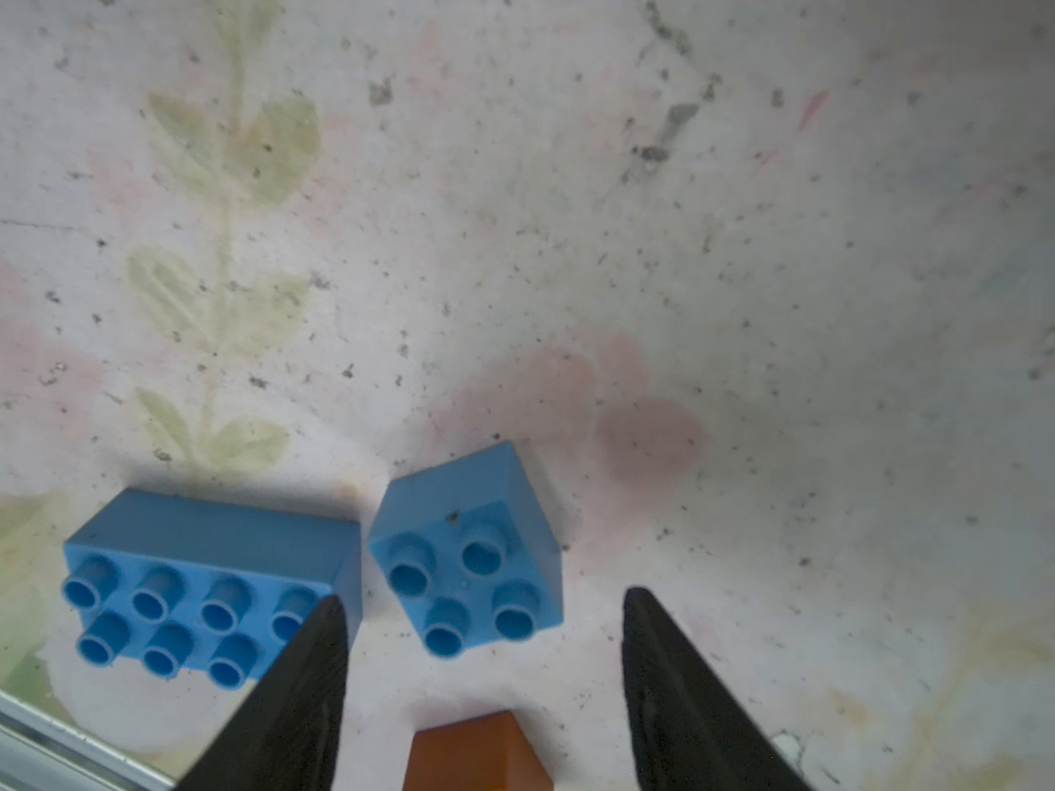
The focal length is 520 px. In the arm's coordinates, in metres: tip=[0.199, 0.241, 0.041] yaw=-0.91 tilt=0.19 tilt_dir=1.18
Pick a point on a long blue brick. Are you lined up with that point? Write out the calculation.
Long blue brick: at (193, 584)
Spot straight below the gripper: (485, 586)
Offset right in the picture ~ -0.066 m
Offset up in the picture ~ -0.010 m
Picture right, in the arm's axes = (cos(yaw), sin(yaw)) = (cos(-0.91), sin(-0.91)) = (0.614, -0.790)
Picture up, in the arm's axes = (-sin(yaw), cos(yaw)) = (0.790, 0.614)
Move = offset right * picture right + offset up * picture up = -0.066 * (0.614, -0.790) + (-0.010) * (0.790, 0.614) = (-0.048, 0.046) m
Goal = tip + move = (0.199, 0.241) + (-0.048, 0.046) = (0.151, 0.287) m
Distance to move = sqrt((-0.048)**2 + 0.046**2) = 0.066 m
Lined up (within 0.02 m)? 0.066 >= 0.02, so no
